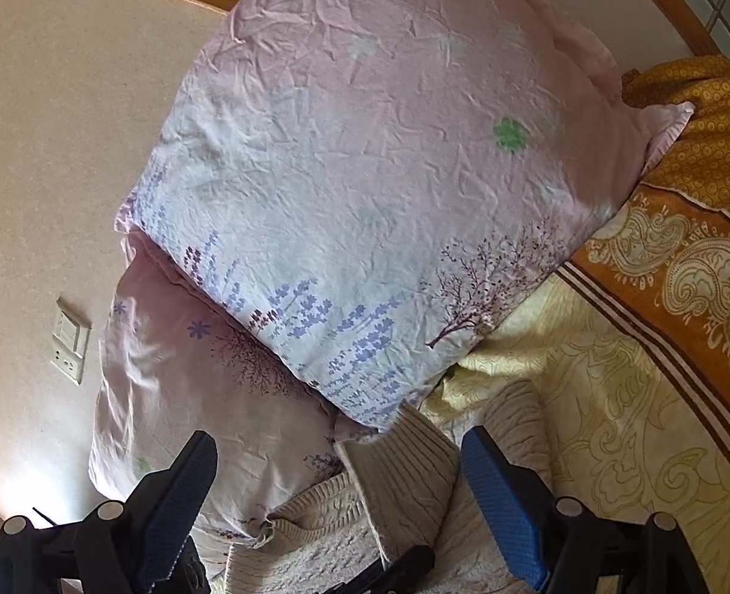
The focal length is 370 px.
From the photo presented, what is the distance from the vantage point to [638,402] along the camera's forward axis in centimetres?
14.9

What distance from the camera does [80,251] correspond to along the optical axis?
0.433 m

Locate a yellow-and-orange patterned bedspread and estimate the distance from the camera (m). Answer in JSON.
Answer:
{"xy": [641, 425], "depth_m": 0.139}

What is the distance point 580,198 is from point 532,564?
0.245 meters

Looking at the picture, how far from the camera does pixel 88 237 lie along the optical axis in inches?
16.66

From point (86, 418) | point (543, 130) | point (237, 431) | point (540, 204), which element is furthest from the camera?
point (86, 418)

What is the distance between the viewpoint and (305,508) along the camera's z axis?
390 mm

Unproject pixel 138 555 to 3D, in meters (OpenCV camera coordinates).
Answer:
(-0.048, 0.054, 0.054)

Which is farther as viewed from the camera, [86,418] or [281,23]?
[86,418]

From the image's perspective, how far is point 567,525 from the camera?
0.199 ft

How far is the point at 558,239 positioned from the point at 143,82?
0.466 meters

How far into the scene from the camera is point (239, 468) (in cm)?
38.1

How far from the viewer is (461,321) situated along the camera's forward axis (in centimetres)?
29.0

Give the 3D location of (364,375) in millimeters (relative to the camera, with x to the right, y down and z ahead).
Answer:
(0, 72, 336)

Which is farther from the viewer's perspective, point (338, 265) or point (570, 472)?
point (338, 265)

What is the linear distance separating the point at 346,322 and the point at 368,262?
0.062 meters

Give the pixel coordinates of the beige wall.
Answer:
(9, 154)

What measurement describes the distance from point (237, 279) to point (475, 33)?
11.03 inches

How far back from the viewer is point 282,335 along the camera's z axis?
0.338 metres
